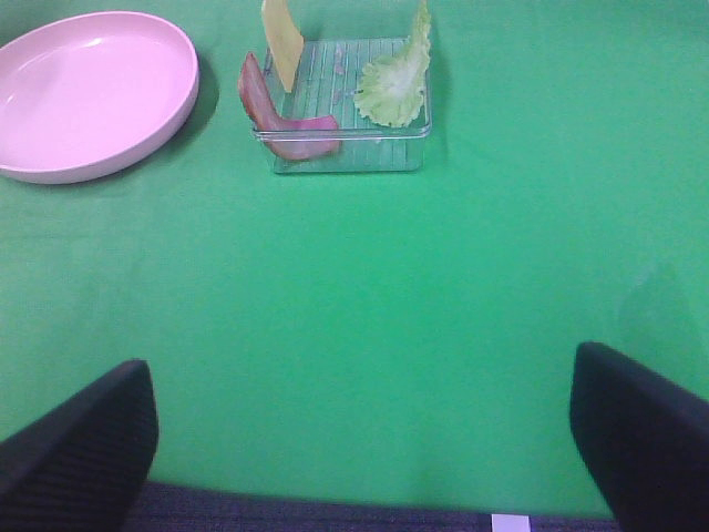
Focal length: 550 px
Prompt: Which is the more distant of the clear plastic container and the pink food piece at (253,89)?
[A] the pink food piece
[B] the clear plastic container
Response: [B]

